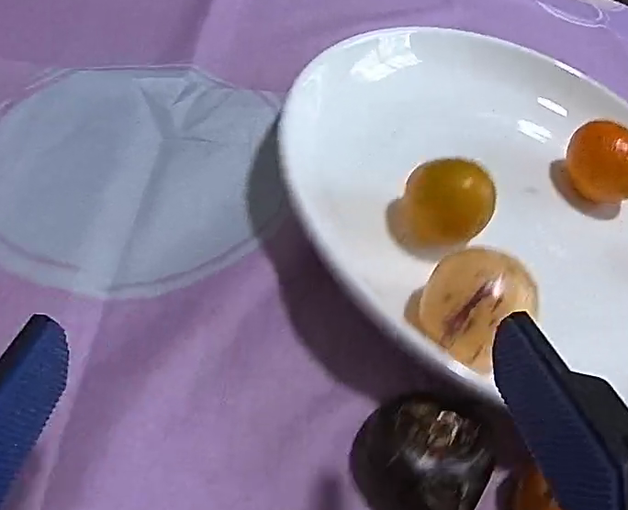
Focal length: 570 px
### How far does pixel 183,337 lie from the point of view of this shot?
~201 millimeters

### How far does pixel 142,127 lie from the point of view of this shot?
~268 millimeters

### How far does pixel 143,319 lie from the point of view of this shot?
~203 millimeters

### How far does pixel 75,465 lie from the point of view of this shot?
~162 millimeters

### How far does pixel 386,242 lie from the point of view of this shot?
~240 millimeters

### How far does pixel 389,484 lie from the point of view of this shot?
~167 millimeters

